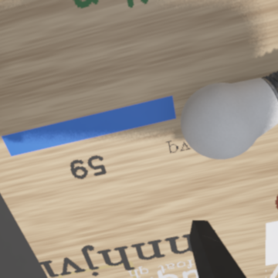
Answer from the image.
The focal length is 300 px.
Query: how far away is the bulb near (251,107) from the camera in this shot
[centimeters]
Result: 15 centimeters
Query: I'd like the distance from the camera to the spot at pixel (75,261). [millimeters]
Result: 248 millimeters
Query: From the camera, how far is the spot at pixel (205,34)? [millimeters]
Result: 166 millimeters
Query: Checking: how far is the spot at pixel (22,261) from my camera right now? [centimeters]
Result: 24 centimeters
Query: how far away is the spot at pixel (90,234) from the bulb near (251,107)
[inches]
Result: 6 inches
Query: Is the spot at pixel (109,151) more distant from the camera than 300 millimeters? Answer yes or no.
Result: no
